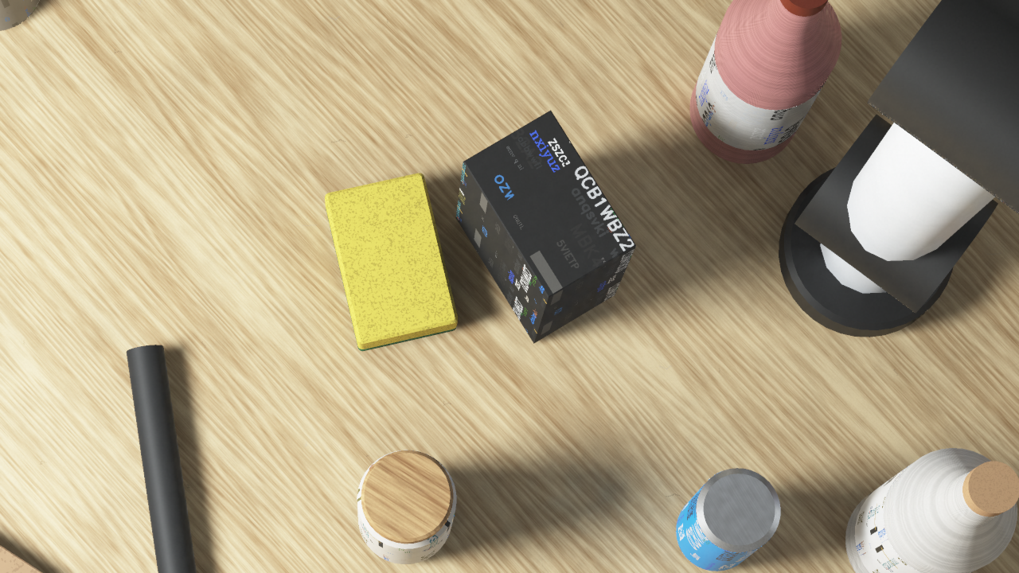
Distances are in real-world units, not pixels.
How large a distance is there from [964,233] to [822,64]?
0.452 ft

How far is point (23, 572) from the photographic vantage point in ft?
6.314

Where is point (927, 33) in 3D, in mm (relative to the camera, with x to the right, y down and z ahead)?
(188, -114, 1327)

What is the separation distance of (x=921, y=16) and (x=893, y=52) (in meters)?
0.033

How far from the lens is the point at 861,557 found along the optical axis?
192.6 centimetres

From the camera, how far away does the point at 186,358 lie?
197.7 cm

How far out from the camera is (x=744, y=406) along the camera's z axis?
1988mm

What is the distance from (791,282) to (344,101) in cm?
32.8

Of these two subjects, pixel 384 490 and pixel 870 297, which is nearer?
pixel 384 490

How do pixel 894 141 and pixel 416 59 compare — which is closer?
pixel 894 141

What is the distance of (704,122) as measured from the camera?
1.981 meters

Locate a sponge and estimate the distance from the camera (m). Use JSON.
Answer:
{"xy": [391, 262], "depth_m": 1.962}

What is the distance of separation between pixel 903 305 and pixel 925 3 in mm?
224

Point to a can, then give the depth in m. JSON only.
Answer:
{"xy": [728, 520], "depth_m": 1.838}

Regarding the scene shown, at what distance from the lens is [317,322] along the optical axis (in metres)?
1.985

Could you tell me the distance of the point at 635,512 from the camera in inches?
77.60

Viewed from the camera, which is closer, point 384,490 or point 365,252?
point 384,490

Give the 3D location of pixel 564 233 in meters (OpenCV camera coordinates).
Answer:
(0.034, -0.033, 1.831)

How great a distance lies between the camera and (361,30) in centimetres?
202.5
